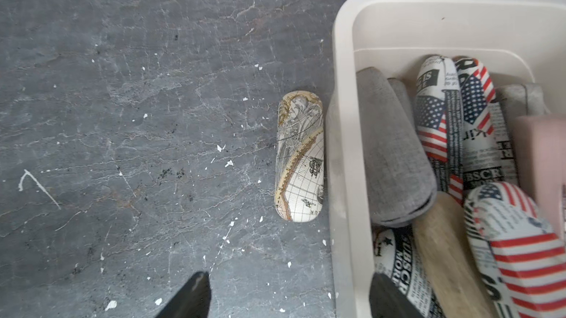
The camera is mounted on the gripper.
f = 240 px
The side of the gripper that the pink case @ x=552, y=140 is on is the right.
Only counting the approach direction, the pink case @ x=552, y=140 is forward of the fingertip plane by 0.091 m.
